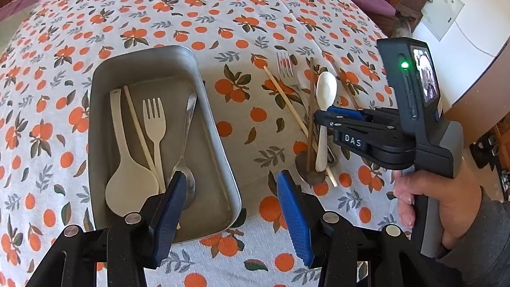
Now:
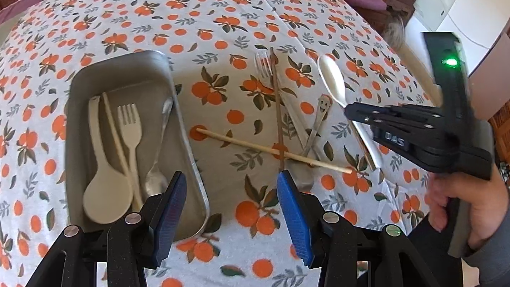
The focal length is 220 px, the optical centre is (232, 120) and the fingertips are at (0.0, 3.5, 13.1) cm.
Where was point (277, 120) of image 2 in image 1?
[298, 119]
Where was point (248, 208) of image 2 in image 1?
[271, 204]
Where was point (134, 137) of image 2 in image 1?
[159, 131]
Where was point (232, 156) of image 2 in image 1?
[256, 153]
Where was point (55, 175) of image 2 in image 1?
[72, 168]
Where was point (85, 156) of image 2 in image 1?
[106, 149]
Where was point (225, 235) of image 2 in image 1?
[249, 230]
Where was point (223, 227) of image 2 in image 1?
[247, 222]
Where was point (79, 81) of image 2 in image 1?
[99, 73]
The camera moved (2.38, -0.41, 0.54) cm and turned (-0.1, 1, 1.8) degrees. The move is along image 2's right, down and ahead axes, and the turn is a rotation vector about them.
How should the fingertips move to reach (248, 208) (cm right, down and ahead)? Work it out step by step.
In image 1: (271, 204)
Lens distortion: too large to triangulate
Depth by eye: about 21.1 cm
Right of the camera: about 1.6 cm
Down from the camera: about 8.9 cm
Offset = (right, down, depth) - fingertips = (1.6, 8.9, 21.1) - (0.0, 3.5, 13.1) = (1.6, 5.4, 8.0) cm
Is that point where the fingertips would close? no
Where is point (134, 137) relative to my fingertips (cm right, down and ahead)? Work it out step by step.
In image 1: (159, 131)
Lens distortion: too large to triangulate
Depth by eye: about 22.7 cm
Right of the camera: about -10.9 cm
Down from the camera: about 1.8 cm
Offset = (right, down, depth) - fingertips = (-10.9, 1.8, 22.7) - (0.0, 3.5, 13.1) = (-10.9, -1.7, 9.6) cm
Is that point where the fingertips would close? no
